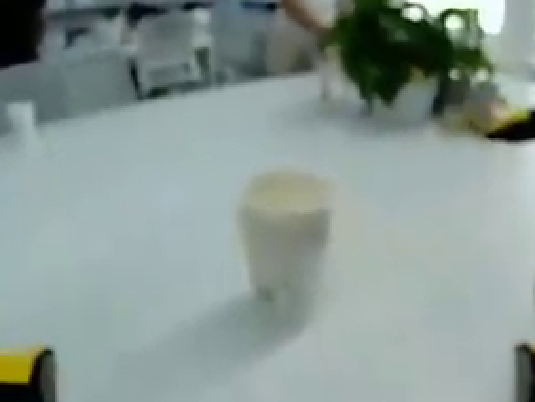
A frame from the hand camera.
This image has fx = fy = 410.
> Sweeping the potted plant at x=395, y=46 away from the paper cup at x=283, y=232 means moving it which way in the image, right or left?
right
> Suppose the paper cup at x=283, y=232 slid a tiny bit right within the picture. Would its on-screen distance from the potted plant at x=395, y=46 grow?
no
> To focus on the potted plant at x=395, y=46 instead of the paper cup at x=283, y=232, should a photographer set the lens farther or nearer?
farther
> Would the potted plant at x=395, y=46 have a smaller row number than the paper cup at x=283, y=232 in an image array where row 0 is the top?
yes
